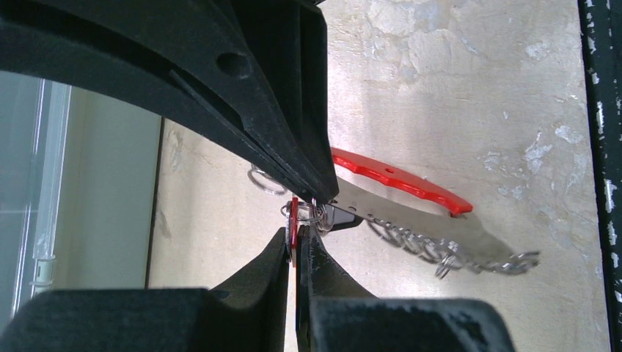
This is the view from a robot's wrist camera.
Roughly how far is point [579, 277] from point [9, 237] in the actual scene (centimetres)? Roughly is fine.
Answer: Close to 39 cm.
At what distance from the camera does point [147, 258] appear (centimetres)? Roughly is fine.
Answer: Point [147, 258] sits about 35 cm away.
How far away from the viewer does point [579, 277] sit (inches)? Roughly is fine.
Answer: Estimated at 7 in.
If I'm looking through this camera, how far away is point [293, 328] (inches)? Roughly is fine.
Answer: 4 in or so.
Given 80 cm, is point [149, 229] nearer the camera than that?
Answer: Yes
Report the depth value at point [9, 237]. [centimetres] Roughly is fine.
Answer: Its depth is about 23 cm.
